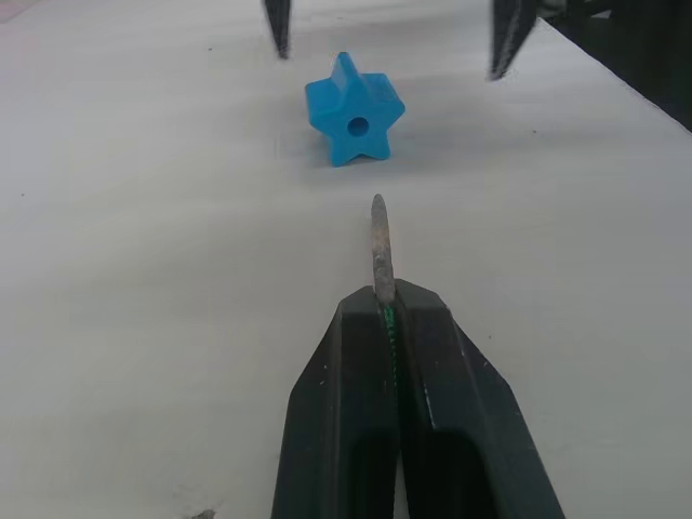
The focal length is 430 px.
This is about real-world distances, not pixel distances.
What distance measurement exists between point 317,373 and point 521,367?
1.96 inches

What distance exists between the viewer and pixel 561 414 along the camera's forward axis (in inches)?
3.36

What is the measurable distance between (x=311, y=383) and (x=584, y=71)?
19.9cm

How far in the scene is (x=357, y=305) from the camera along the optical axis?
0.079 metres

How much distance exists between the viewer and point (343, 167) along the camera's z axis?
6.08 inches

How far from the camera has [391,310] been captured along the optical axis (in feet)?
0.262

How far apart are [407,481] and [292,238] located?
0.252ft

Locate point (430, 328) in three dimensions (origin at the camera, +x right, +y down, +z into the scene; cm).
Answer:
(1.4, 1.2, 7.1)

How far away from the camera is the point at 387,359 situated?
66mm

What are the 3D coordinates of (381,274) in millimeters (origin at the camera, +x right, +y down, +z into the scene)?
(8, 3, 95)

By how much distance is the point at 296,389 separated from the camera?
0.221ft

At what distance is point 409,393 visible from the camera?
0.217 ft

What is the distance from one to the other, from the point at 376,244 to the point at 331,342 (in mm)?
41

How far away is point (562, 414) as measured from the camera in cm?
8.5

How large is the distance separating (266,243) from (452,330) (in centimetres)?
7.0

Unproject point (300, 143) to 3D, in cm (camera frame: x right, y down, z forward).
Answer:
(-1.8, -4.6, 16.9)

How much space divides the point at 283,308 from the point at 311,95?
86 mm

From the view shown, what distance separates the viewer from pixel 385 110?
0.143 metres
